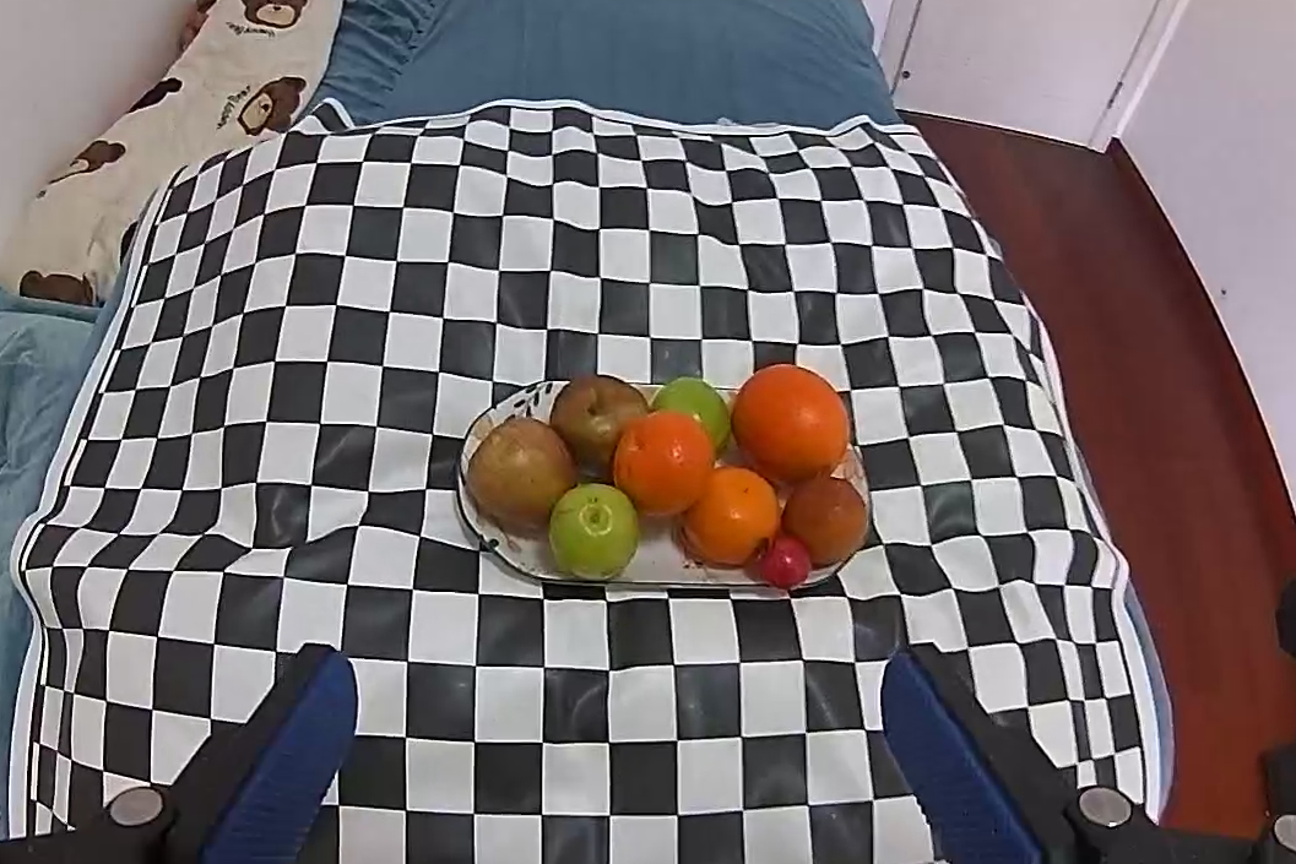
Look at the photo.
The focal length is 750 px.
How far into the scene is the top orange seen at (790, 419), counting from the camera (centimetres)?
Roughly 46.7 centimetres.
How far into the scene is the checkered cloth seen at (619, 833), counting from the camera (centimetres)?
Roughly 38.2 centimetres.
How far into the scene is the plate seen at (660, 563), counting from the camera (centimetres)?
Roughly 46.6 centimetres.
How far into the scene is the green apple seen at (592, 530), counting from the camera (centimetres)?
Roughly 40.9 centimetres.
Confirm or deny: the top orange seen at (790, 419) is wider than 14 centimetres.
no
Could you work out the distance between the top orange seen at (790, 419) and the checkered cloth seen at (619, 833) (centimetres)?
That's roughly 27.2 centimetres.
